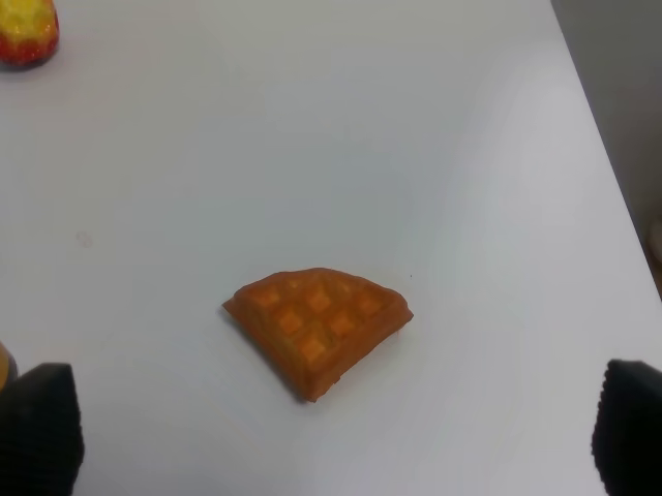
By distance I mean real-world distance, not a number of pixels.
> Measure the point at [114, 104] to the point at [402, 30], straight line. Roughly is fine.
About 27cm.
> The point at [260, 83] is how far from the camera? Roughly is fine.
About 54cm.
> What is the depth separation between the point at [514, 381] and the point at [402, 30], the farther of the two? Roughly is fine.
About 21cm.
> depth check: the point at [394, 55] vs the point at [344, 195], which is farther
The point at [394, 55].
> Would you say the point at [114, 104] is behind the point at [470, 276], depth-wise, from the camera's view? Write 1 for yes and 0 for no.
1
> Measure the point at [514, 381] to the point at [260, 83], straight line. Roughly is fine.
About 32cm.
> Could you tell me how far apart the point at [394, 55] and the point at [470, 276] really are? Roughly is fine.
About 24cm.
